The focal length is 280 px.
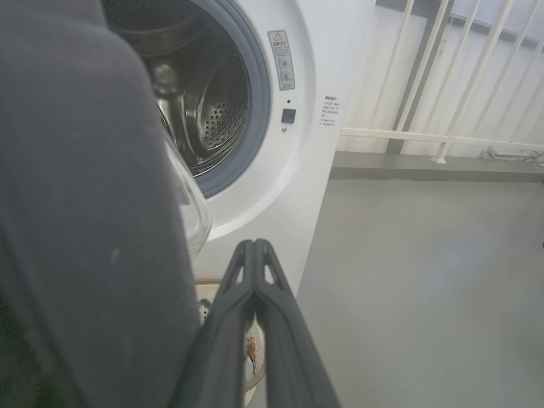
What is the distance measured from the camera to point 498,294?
856 millimetres

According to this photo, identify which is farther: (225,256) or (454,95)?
(454,95)

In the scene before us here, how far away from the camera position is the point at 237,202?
50.7cm

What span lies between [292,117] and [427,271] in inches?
28.90

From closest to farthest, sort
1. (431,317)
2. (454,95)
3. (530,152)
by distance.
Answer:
(431,317) → (454,95) → (530,152)

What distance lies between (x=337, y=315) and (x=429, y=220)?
755 millimetres

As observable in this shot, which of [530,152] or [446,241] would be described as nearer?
[446,241]

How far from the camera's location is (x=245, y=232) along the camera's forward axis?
0.526 m

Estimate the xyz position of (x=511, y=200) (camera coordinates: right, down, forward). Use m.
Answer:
(1.333, -0.020, 1.577)

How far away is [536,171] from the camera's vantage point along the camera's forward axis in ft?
5.820

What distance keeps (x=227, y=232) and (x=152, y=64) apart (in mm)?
397

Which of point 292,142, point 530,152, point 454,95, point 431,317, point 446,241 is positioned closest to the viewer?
point 292,142

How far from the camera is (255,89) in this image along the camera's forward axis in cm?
41.2

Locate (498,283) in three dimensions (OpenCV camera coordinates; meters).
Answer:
(0.721, 0.252, 0.905)

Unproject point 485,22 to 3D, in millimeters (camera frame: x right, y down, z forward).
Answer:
(1015, -862, 1300)

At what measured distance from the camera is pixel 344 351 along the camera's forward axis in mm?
613

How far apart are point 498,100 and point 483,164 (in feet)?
1.279

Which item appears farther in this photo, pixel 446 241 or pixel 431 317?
pixel 446 241

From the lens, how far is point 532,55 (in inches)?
55.49

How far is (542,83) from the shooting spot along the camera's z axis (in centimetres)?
153.5

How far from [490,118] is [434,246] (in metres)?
1.051

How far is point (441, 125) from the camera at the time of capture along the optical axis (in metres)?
1.590

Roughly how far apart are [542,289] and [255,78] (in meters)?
1.130
